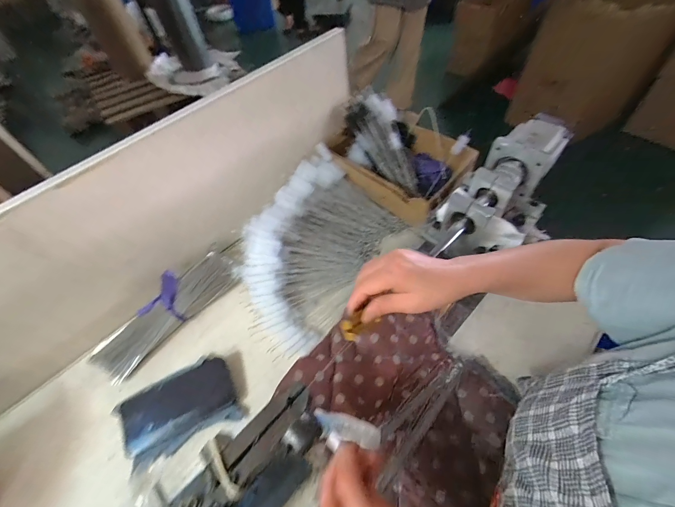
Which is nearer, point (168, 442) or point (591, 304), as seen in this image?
point (591, 304)

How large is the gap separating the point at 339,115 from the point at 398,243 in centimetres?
30.4

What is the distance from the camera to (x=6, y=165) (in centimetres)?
173.7

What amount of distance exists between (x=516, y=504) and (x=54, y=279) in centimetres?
62.1

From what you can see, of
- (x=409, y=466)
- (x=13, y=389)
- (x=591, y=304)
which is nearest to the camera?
(x=591, y=304)

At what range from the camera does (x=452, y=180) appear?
56.4 centimetres

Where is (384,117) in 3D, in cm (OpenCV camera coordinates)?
(10.4, -30.0, 65.9)

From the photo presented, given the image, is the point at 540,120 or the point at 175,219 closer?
the point at 540,120

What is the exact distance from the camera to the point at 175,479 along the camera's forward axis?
40.2cm

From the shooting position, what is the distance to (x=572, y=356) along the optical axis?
1.448ft

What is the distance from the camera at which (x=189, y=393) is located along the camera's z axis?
458 mm

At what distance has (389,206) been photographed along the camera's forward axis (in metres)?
0.612

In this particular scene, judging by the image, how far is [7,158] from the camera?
5.669ft

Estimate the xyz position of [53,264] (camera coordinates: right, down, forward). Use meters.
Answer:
(-0.408, 0.015, 0.428)

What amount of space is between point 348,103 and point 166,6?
2276 millimetres

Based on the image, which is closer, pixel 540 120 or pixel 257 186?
pixel 540 120

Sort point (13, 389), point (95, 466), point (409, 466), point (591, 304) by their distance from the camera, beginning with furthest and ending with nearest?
1. point (13, 389)
2. point (95, 466)
3. point (409, 466)
4. point (591, 304)

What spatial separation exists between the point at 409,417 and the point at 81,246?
0.544 metres

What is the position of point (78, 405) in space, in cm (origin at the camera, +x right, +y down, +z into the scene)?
(-42.3, 24.7, 48.5)

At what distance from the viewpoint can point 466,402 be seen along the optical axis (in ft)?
1.385

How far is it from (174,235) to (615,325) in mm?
640

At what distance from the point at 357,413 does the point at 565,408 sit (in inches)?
9.24

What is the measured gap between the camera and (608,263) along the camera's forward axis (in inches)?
11.54
